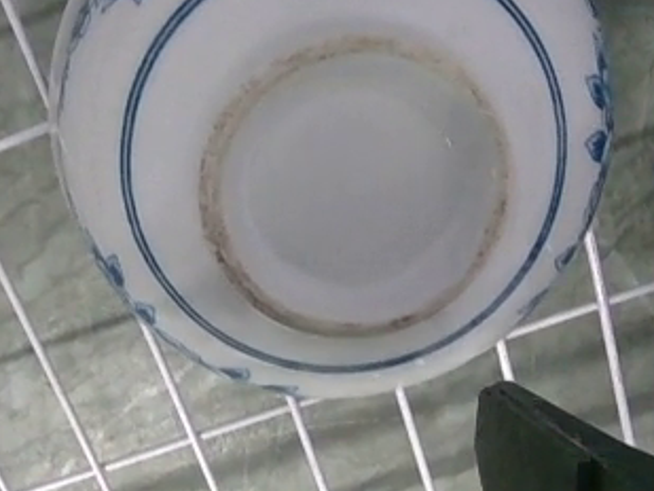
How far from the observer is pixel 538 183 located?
14.8 centimetres

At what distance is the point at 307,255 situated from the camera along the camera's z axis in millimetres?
148

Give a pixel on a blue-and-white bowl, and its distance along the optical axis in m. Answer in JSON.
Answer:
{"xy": [341, 113], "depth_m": 0.140}

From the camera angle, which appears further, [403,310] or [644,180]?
[644,180]

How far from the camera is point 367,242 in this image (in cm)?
14.9

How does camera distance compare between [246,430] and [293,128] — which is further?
[246,430]

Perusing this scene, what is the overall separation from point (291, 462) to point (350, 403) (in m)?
0.028

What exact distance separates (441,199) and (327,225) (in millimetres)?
20

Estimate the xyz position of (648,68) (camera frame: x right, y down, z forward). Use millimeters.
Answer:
(85, -47, 232)

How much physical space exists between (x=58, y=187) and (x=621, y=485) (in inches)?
7.00

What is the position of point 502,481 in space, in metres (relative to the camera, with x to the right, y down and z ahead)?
(0.029, 0.039, 0.138)

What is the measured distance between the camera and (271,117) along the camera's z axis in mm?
139

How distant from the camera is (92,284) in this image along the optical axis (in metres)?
0.239

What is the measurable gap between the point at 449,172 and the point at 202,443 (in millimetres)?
147

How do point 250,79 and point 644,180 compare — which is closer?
point 250,79

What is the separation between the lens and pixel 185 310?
0.490 ft

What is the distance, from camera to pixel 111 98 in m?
0.137

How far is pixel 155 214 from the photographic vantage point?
14.3cm
